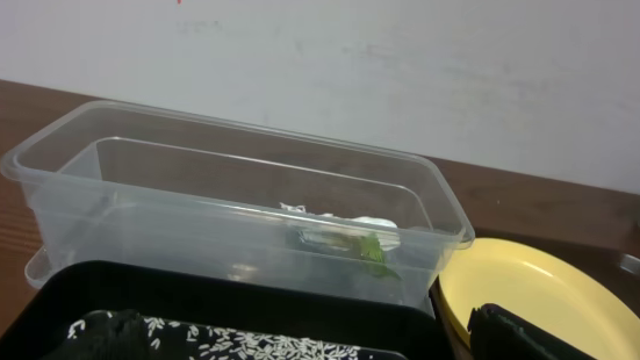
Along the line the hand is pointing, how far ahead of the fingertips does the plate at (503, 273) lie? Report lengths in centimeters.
approximately 23.9 cm
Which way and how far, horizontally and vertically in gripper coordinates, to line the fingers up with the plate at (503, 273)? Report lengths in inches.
right: 8.0 in, down: 6.7 in
